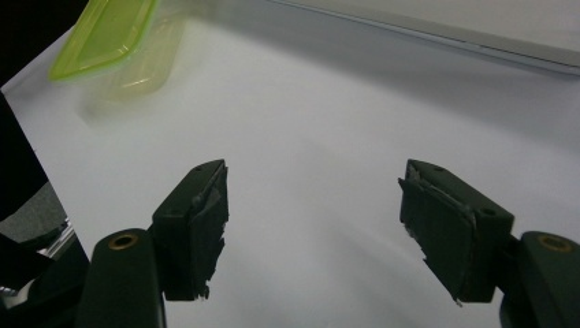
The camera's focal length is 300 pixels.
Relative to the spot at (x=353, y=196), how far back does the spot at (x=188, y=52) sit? approx. 12.9 cm
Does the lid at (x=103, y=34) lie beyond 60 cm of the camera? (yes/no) no
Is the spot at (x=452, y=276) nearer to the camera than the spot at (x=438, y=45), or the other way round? the spot at (x=452, y=276)
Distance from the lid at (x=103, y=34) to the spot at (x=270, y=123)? approx. 21.1 cm
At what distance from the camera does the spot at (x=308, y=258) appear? approx. 16.7 cm
